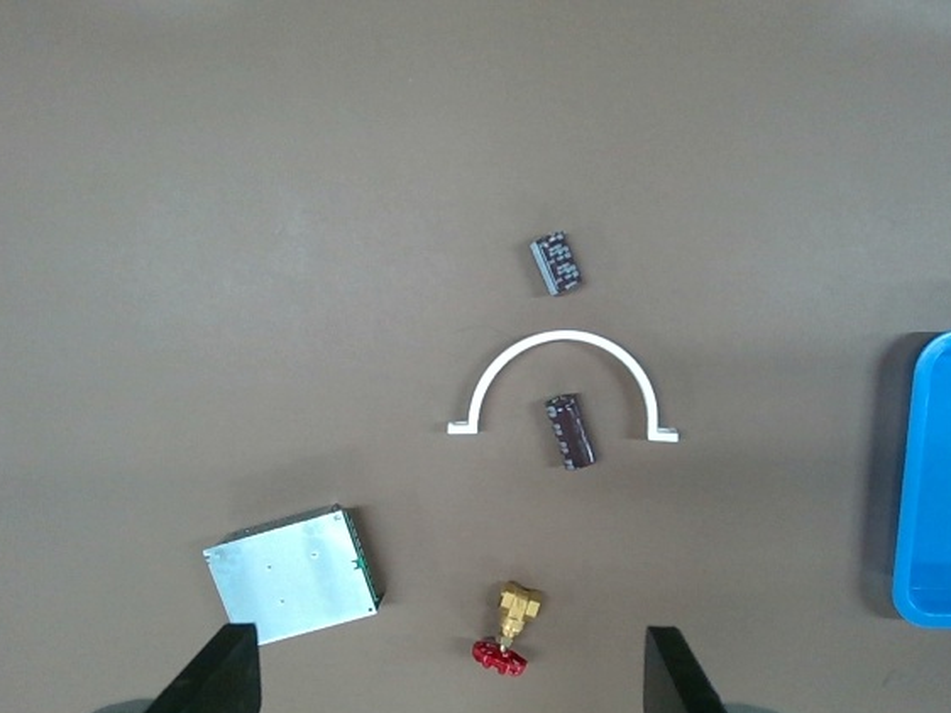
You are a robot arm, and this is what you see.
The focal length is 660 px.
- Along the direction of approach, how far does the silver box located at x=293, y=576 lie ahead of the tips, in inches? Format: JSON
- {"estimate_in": 16}
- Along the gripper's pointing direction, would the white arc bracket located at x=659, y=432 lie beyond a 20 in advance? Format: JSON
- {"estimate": false}
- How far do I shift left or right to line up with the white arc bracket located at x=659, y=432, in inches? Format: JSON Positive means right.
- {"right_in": 6}
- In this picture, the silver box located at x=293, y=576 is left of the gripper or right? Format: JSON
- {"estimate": "left"}
